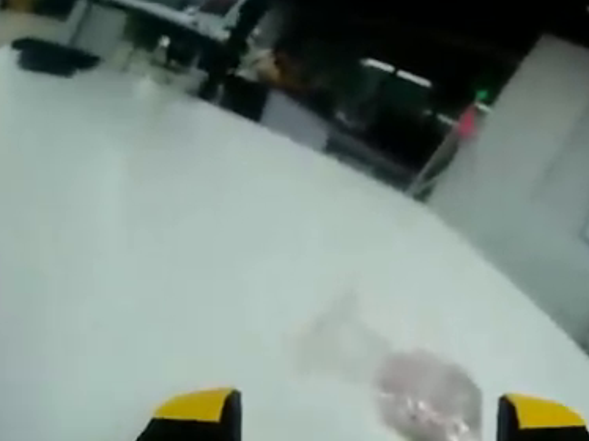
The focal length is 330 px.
The surface at x=566, y=155 appears at a camera distance of 1.87 metres.
The surface at x=454, y=101 appears at a camera distance of 2.63 metres.
The surface at x=567, y=186 appears at a camera distance of 1.83 metres.
The surface at x=219, y=68 appears at a camera distance of 0.66 metres.
The surface at x=462, y=145 appears at a camera distance of 2.42 metres.
The surface at x=219, y=356 appears at a camera distance of 0.14 metres.
The range from the camera to the surface at x=109, y=158 is 0.24 metres.
